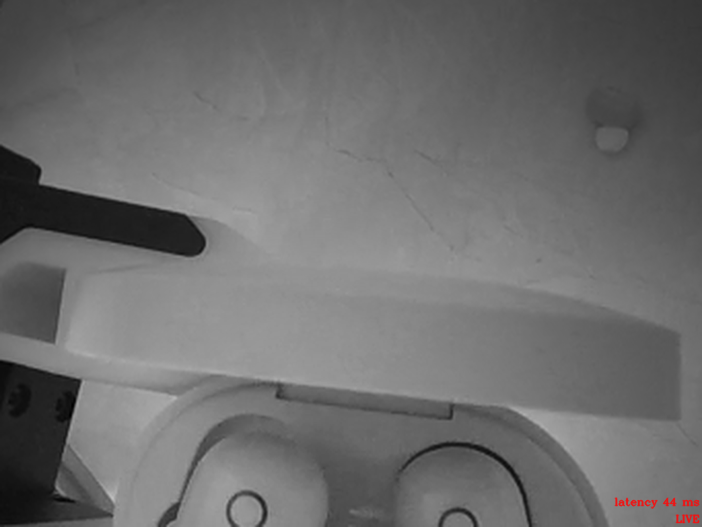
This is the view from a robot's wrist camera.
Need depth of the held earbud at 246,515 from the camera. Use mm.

roughly 79mm

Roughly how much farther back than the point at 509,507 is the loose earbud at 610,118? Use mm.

roughly 262mm

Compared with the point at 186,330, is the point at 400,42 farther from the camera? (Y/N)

Y

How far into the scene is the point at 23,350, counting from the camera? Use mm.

roughly 104mm

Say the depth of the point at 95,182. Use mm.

roughly 497mm

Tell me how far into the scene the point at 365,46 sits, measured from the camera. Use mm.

roughly 427mm

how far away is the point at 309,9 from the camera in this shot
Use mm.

roughly 450mm

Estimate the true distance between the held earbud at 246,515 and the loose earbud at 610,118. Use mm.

roughly 307mm

